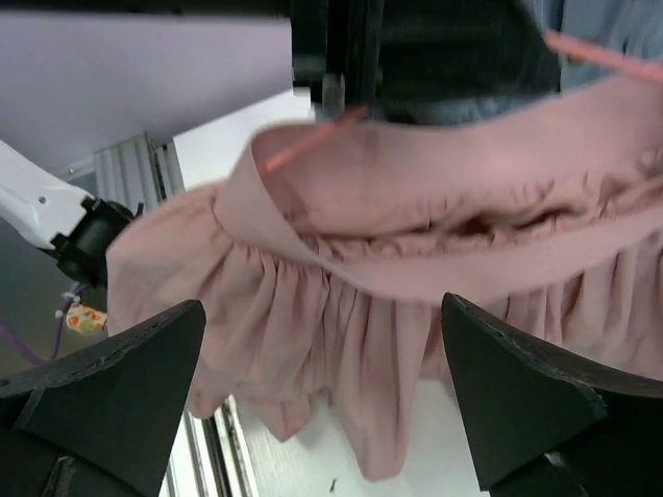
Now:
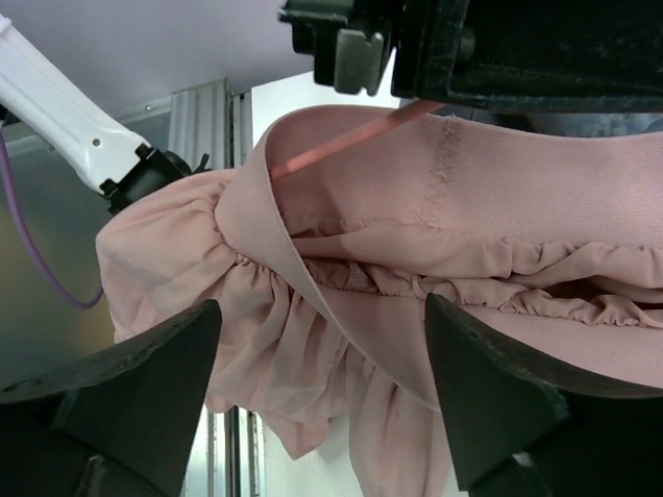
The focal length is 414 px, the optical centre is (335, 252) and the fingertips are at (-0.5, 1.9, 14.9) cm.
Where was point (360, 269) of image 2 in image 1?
[324, 241]
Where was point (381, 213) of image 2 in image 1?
[333, 194]
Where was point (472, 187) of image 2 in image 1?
[391, 167]
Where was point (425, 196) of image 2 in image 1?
[362, 178]
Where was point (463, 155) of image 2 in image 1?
[381, 146]
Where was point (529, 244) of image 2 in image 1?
[437, 199]
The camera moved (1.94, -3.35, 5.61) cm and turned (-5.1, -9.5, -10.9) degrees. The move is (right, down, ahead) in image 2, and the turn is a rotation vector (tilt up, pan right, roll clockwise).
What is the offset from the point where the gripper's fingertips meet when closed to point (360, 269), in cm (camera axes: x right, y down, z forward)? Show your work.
In image 1: (324, 241)
Lens distortion: small
With the camera's turn undone = (324, 241) rotated by (5.1, 9.5, 10.9) degrees = (399, 208)
Disparity in y = 208 - 269 = -61 px
Pixels from centre = 208 - 252 = -44 px
Depth = (focal length × move down - pixels from centre × move ahead) / disparity = (414 × (-3.35) - (-44) × 5.61) / (-61) = (-1386.9 - (-246.84)) / (-61) = -1140.06 / (-61) = 18.7 cm
Right of the camera = (x - centre x) × depth / focal length = (360 - 335) × 18.7 / 414 = 1.1 cm
Down from the camera = (y - centre y) × depth / focal length = (269 - 252) × 18.7 / 414 = 0.8 cm
Offset = (right, down, depth) - fingertips = (1.1, 0.8, 18.7) - (-0.5, 1.9, 14.9) = (1.6, -1.1, 3.8) cm
Between the fingers? no
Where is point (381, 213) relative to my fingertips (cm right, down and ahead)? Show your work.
In image 1: (333, 194)
Lens distortion: small
With the camera's turn undone = (333, 194) rotated by (5.1, 9.5, 10.9) degrees = (417, 162)
Disparity in y = 162 - 213 = -51 px
Pixels from centre = 162 - 252 = -90 px
Depth = (focal length × move down - pixels from centre × move ahead) / disparity = (414 × (-3.35) - (-90) × 5.61) / (-51) = (-1386.9 - (-504.9)) / (-51) = -882 / (-51) = 17.3 cm
Right of the camera = (x - centre x) × depth / focal length = (381 - 335) × 17.3 / 414 = 1.9 cm
Down from the camera = (y - centre y) × depth / focal length = (213 - 252) × 17.3 / 414 = -1.6 cm
Offset = (right, down, depth) - fingertips = (1.9, -1.6, 17.3) - (-0.5, 1.9, 14.9) = (2.4, -3.5, 2.4) cm
Between the fingers? no
